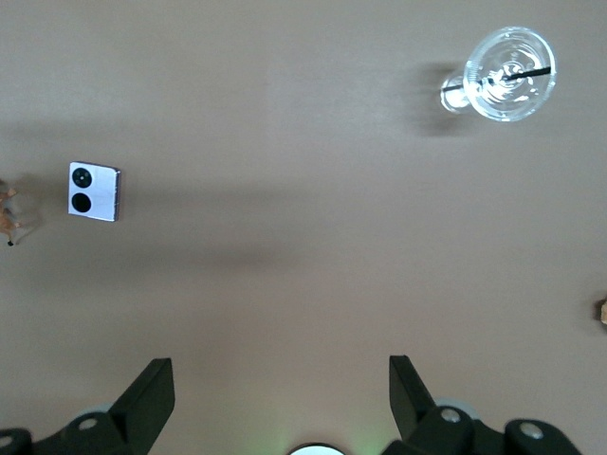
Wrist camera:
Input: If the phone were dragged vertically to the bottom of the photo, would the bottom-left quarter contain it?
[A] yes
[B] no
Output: A
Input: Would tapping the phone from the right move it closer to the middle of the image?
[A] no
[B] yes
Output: A
